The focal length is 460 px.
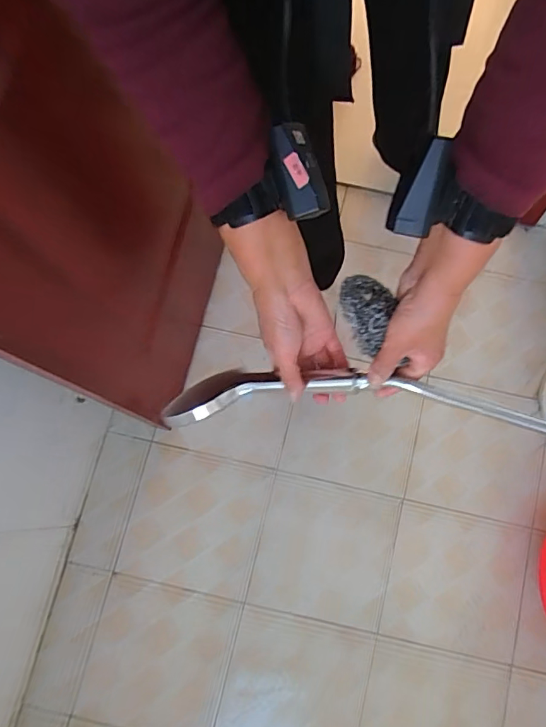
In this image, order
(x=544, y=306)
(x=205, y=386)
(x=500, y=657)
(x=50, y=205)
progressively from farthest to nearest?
(x=544, y=306) > (x=500, y=657) > (x=50, y=205) > (x=205, y=386)

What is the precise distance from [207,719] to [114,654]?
0.246 meters

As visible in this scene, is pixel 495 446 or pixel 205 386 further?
pixel 495 446

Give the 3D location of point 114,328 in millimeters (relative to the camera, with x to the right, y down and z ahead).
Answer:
(-248, -46, 784)

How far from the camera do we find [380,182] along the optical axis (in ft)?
3.877

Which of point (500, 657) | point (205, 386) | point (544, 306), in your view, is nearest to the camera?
point (205, 386)

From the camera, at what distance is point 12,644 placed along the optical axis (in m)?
0.888

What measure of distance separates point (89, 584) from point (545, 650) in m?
1.012

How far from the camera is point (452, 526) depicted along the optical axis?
96.1cm

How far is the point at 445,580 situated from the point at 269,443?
0.504 metres

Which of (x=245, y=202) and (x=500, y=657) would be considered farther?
(x=500, y=657)

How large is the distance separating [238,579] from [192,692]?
0.828 feet

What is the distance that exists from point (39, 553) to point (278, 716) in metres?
0.608

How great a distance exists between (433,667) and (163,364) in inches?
33.74

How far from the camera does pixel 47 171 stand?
651 millimetres

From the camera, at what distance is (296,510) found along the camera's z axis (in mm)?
1010

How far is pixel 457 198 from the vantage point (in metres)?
0.357

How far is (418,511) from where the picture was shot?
975 millimetres

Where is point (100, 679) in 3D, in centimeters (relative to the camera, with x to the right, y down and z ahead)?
(-36.8, 68.6, 94.3)

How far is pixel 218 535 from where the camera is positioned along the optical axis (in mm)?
1020

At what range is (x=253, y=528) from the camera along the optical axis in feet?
3.312

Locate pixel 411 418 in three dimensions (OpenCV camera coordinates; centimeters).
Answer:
(33.2, 13.8, 103.5)
